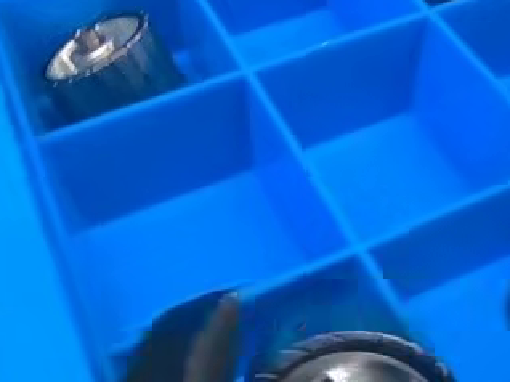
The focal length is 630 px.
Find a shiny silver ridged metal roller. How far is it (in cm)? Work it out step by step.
Position in the image: (111, 65)
Edges: (49, 86), (163, 45)
Size in the image = √((163 − 49)² + (86 − 45)²) = 121 px
Actual size ≈ 3.3 cm
Distance = focal length × actual size ÷ size in the image = 630 × 3.3 ÷ 121 = 17.2 cm
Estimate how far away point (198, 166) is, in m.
0.170
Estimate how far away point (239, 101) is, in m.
0.162
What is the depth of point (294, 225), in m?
0.162
